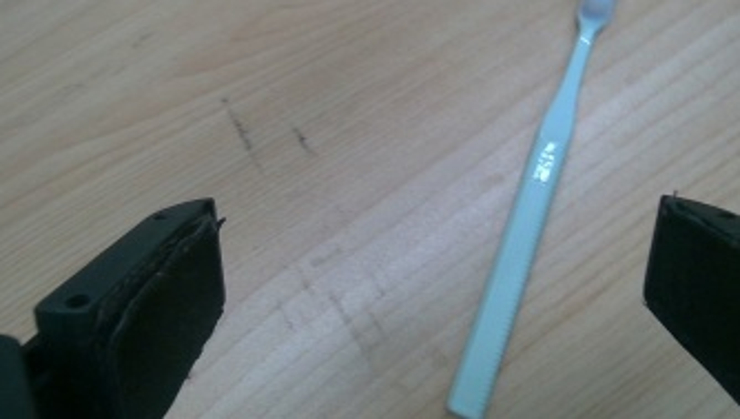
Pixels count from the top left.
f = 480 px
> Which of the point at (138, 116) and the point at (586, 404) is at the greater distance from the camera?
point at (138, 116)
> Where along the depth axis is the point at (446, 222), counting from the camera, in millimetres? Just the number.
180
> How far away from the viewer does the point at (346, 284) sit, in millimetres? Just the number.
180
> In three-dimensional space, how far apart are the point at (612, 227) and the point at (446, 222), in millimetres? Just the number.
59
> From where this photo was taken, how far away is the point at (612, 227), in millimetres? Just the number.
170
> Measure how far the point at (645, 154) and the point at (586, 404) are from each other. Answer in millimetres. Just the number.
92
> how about the point at (559, 253), is it farther than 90 mm from the camera
Return a boolean.
true
